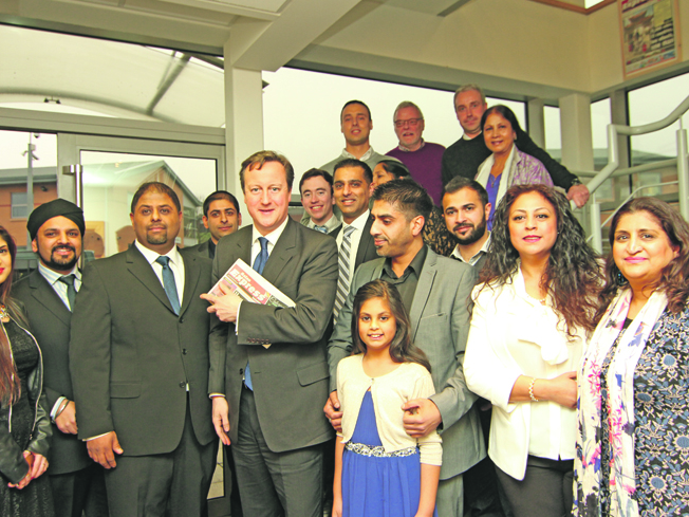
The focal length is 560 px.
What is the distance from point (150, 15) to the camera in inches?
156

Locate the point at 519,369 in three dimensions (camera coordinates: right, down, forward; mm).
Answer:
(628, 398, 1993)

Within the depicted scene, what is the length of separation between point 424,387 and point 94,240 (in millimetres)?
2955

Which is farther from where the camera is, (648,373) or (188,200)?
(188,200)

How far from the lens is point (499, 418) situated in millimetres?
2047

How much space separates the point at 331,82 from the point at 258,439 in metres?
3.69

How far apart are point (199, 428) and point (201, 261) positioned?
75 cm

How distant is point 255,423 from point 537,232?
4.35 feet

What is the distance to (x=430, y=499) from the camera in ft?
6.63

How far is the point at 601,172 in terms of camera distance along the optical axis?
12.2 ft

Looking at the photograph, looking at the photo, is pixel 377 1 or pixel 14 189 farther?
pixel 377 1

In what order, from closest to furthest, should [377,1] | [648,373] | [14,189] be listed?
[648,373], [14,189], [377,1]

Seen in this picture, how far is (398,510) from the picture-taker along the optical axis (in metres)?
2.02

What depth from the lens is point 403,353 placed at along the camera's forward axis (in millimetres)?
2155

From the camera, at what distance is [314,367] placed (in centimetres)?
228

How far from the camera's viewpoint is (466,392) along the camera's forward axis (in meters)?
2.10

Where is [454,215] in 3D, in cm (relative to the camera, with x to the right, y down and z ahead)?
(54, -21, 271)

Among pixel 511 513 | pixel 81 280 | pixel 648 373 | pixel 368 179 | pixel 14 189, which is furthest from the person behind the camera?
pixel 14 189

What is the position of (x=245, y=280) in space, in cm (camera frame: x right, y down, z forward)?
(-39, 9, 219)

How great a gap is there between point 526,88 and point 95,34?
4.12 meters

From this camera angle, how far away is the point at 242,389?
7.47 feet

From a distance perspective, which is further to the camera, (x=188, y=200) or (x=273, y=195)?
(x=188, y=200)

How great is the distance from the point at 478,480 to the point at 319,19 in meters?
2.86
